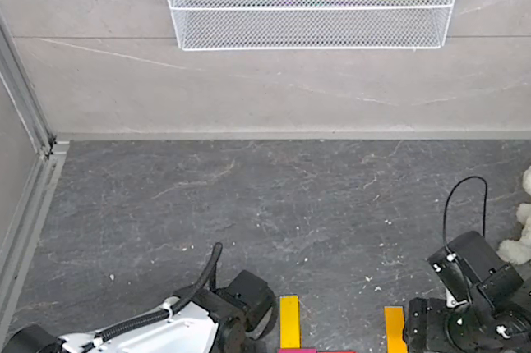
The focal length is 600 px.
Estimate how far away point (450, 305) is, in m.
0.74
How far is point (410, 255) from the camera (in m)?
1.05
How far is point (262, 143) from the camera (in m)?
1.23
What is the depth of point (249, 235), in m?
1.08
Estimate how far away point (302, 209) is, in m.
1.12
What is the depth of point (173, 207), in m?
1.12
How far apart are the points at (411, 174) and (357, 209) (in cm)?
13.9
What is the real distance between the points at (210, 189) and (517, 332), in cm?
70.7
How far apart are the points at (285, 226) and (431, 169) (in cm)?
31.7
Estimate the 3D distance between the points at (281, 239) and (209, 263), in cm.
37.2
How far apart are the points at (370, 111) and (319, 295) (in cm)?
42.2
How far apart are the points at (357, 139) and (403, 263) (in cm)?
30.6
